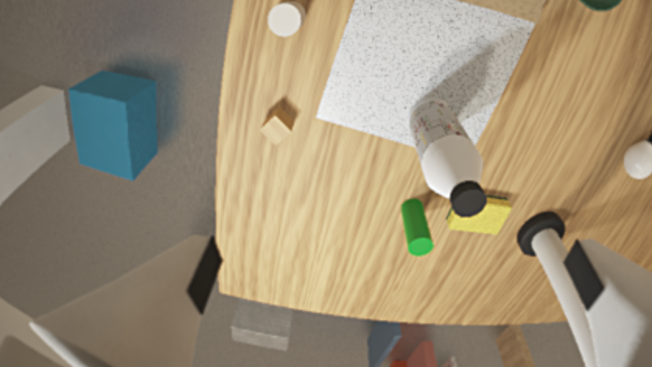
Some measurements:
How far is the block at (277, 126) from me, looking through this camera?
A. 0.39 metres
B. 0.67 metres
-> A
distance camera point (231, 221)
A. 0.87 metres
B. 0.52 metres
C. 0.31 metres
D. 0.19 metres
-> B
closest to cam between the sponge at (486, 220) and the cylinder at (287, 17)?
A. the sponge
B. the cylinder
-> B
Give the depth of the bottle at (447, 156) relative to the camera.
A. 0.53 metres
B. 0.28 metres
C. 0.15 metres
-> B
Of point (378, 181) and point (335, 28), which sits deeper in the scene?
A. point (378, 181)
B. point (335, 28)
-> A
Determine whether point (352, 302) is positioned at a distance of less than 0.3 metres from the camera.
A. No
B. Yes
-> A
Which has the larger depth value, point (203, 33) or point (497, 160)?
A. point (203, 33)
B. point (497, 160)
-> A
